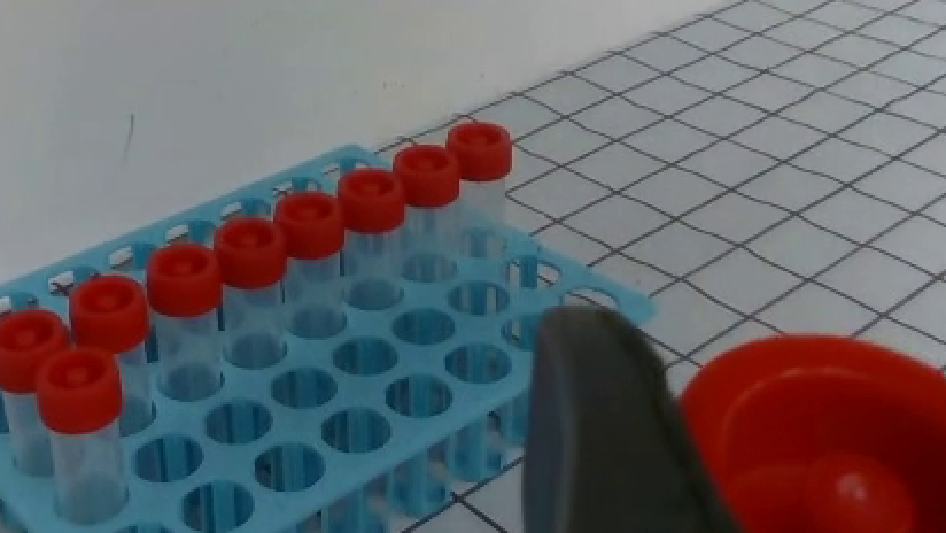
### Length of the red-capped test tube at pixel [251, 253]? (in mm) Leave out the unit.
59

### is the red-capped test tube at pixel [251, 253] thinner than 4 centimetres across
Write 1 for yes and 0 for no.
1

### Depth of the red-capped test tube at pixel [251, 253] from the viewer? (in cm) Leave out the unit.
53.1

